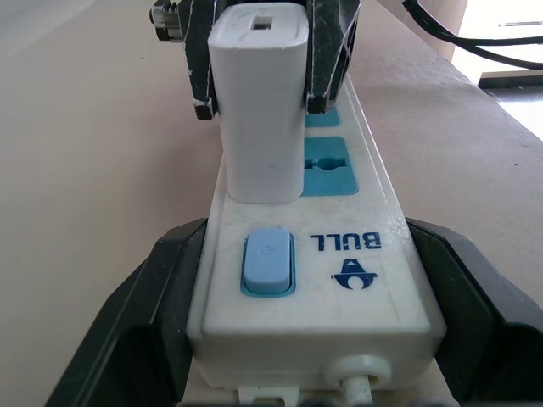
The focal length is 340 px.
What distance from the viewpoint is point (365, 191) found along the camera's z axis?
103 mm

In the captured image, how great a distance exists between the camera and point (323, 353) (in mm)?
73

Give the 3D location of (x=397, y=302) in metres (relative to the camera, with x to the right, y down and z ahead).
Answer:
(0.028, 0.022, 0.074)

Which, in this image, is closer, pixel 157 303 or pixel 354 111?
pixel 157 303

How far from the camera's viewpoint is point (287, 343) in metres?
0.071

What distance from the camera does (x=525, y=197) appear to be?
0.465 feet

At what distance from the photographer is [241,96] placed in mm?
76

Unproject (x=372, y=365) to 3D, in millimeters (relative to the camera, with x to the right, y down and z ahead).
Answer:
(22, 35, 72)

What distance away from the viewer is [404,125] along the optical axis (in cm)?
18.7

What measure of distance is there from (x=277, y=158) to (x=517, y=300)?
6.0cm

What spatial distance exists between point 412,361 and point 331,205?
0.045 metres

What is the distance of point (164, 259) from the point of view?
7.7 cm

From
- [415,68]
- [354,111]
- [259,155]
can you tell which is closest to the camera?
[259,155]

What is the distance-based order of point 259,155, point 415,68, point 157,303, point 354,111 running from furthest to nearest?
1. point 415,68
2. point 354,111
3. point 259,155
4. point 157,303

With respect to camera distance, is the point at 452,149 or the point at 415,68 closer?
the point at 452,149

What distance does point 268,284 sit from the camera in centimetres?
7.5

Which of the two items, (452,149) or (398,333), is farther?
(452,149)

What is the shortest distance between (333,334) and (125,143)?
155 mm

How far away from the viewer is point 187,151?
0.172 m

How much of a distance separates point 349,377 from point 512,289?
38mm

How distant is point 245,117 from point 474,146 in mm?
144

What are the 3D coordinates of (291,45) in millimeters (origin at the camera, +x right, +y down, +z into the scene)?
(4, -34, 71)
